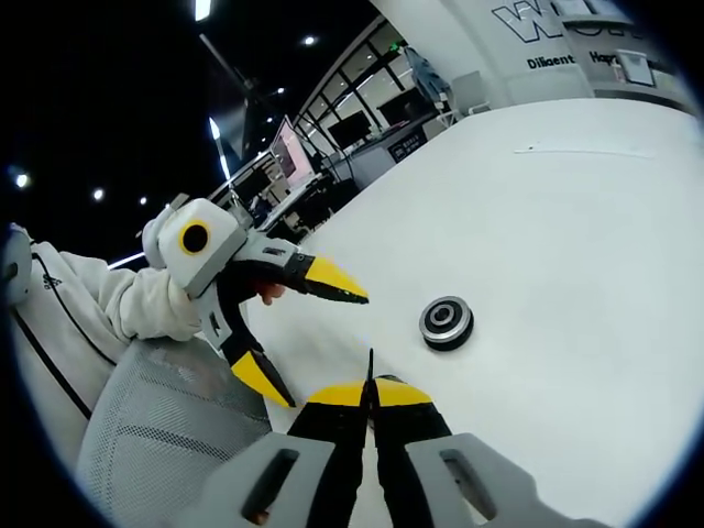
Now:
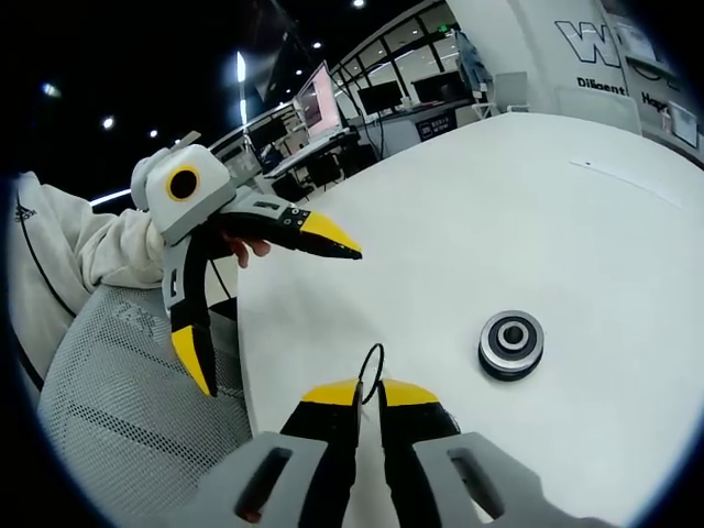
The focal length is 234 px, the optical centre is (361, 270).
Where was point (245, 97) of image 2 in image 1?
[224, 153]
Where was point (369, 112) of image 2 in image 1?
[343, 147]
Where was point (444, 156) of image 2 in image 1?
[406, 180]
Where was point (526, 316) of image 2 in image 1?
[453, 298]
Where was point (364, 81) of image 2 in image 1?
[333, 117]
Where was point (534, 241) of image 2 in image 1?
[473, 237]
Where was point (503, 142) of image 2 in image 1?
[456, 151]
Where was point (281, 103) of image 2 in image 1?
[259, 153]
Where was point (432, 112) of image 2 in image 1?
[401, 133]
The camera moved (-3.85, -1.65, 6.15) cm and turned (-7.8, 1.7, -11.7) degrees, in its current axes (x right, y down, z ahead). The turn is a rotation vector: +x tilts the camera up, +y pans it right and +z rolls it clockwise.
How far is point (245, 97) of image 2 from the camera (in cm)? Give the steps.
Match in image 1: (224, 153)
Lens distortion: too large to triangulate
Estimated depth ≈ 316.2 cm
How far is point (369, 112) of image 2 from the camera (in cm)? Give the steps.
Match in image 1: (343, 147)
Lens distortion: too large to triangulate
Estimated depth ≈ 208.1 cm
